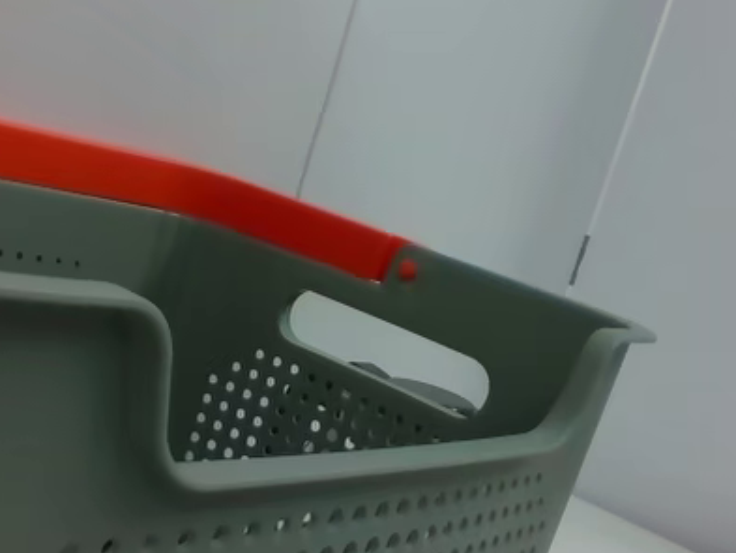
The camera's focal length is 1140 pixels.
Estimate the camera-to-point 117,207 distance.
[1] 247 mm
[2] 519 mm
[2] 519 mm
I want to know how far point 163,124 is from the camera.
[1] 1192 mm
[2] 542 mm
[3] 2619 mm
[2] 542 mm
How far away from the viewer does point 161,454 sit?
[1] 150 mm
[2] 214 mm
[2] 214 mm
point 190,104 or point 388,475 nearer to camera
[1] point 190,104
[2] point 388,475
[2] point 388,475
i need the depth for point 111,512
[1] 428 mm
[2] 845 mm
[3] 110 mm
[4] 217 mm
[4] 217 mm
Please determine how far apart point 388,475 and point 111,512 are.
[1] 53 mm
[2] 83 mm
[2] 83 mm
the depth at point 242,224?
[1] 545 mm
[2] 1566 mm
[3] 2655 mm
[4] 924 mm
[1] 545 mm
